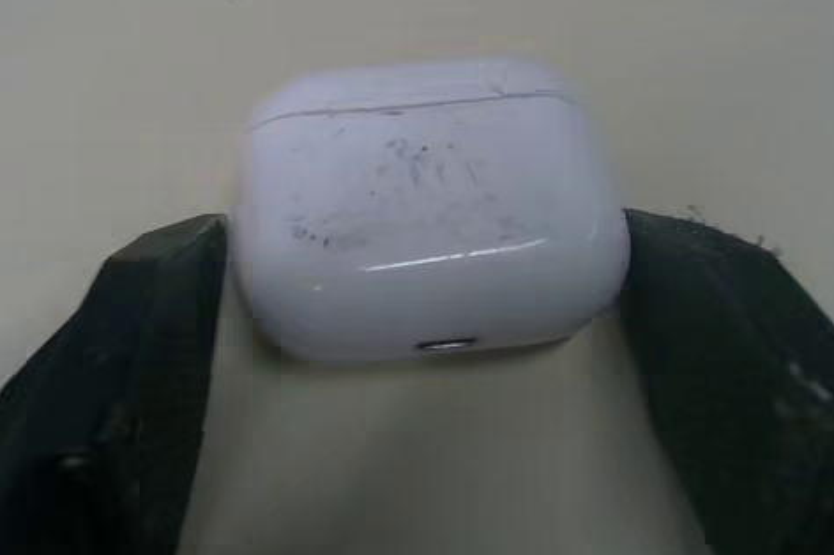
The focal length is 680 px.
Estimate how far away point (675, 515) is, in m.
0.081
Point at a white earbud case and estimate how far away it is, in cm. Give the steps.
Pixel: (430, 212)
Opposite edges: (232, 226), (618, 197)
Apparent size = √((618 − 232)² + (226 − 197)²) = 387 px
Real size ≈ 5.0 cm
Distance from the camera = focal length × real size ÷ apparent size = 680 × 5.0 ÷ 387 = 8.8 cm
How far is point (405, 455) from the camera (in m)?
0.088
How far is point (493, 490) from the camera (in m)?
0.085
